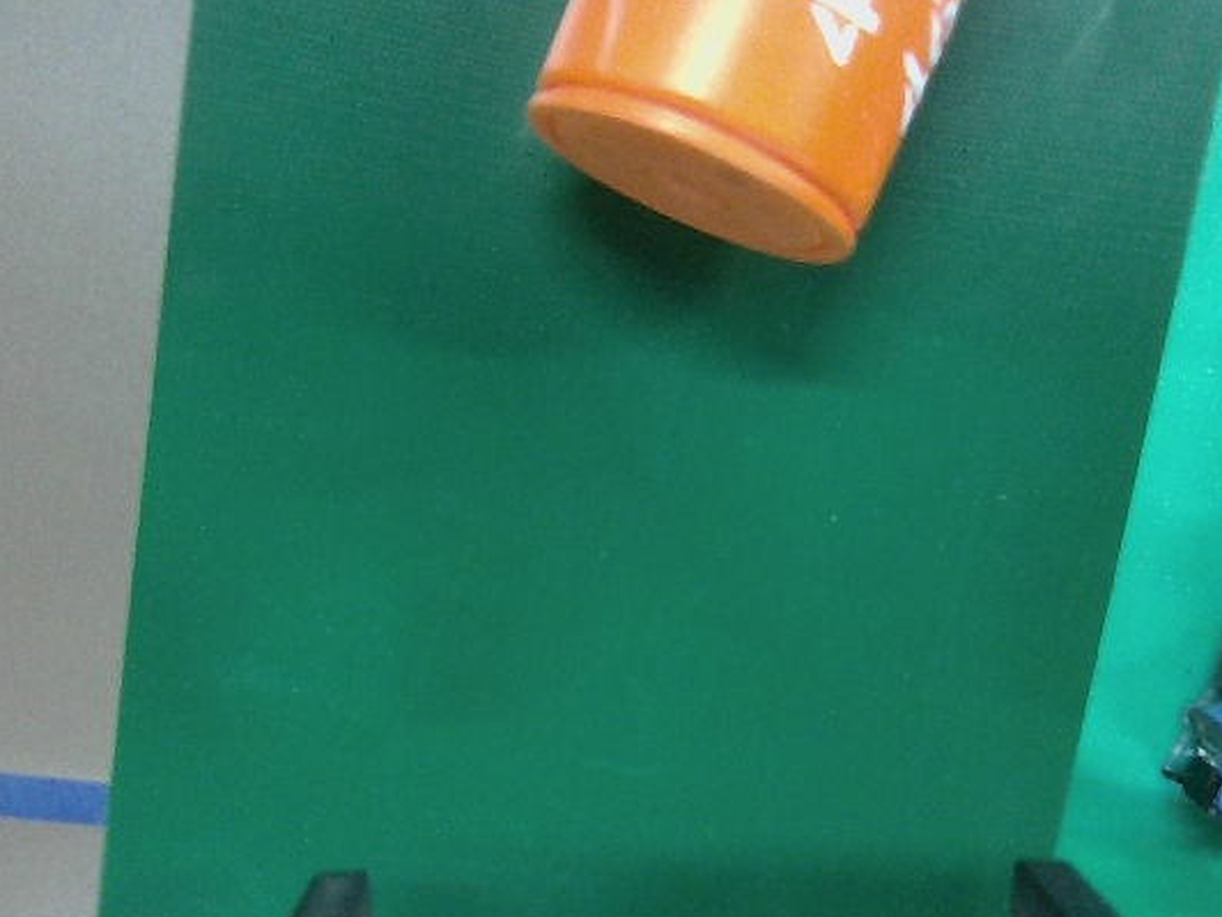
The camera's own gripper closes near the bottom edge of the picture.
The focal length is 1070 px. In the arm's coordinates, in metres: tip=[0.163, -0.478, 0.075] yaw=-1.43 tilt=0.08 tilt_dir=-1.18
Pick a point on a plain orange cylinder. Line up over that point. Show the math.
Plain orange cylinder: pixel (743, 93)
Spot straight below the gripper: (676, 866)
Error right in the image ≈ 0.005 m
Error up in the image ≈ 0.108 m
Image right, in the arm's axes = (cos(yaw), sin(yaw)) = (cos(-1.43), sin(-1.43)) = (0.140, -0.990)
Image up, in the arm's axes = (-sin(yaw), cos(yaw)) = (0.990, 0.140)
Move = error right · image right + error up · image up = 0.005 · (0.140, -0.990) + 0.108 · (0.990, 0.140) = (0.108, 0.010) m
New position = tip + move = (0.163, -0.478) + (0.108, 0.010) = (0.271, -0.468) m
Distance to move = √(0.108² + 0.010²) = 0.108 m
Lined up already (within 0.02 m)? 0.108 ≥ 0.02, so no
